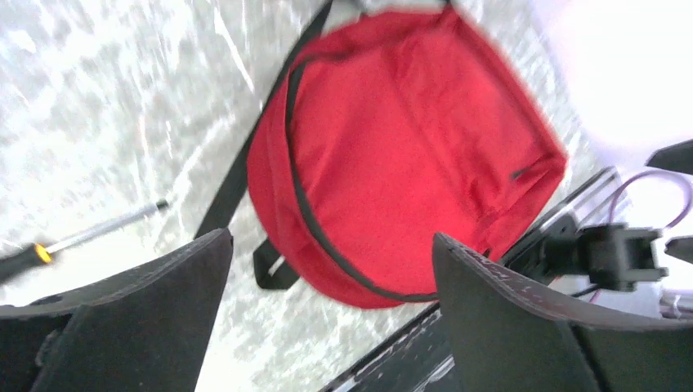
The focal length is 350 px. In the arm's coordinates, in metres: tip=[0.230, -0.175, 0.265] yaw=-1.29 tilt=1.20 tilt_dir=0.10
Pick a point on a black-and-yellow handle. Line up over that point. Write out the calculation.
Black-and-yellow handle: at (29, 258)
Where the gripper would land: (236, 271)
Offset right in the image ≈ -0.166 m
Offset up in the image ≈ 0.003 m
Image right, in the arm's axes = (cos(yaw), sin(yaw)) = (cos(-1.29), sin(-1.29)) = (0.277, -0.961)
Image up, in the arm's axes = (-sin(yaw), cos(yaw)) = (0.961, 0.277)
Move = offset right × image right + offset up × image up = -0.166 × (0.277, -0.961) + 0.003 × (0.961, 0.277) = (-0.043, 0.160) m
New position = tip + move = (0.230, -0.175) + (-0.043, 0.160) = (0.187, -0.015) m
Length of the move = √((-0.043)² + 0.160²) = 0.166 m
Lined up already (within 0.02 m)? 0.166 ≥ 0.02, so no
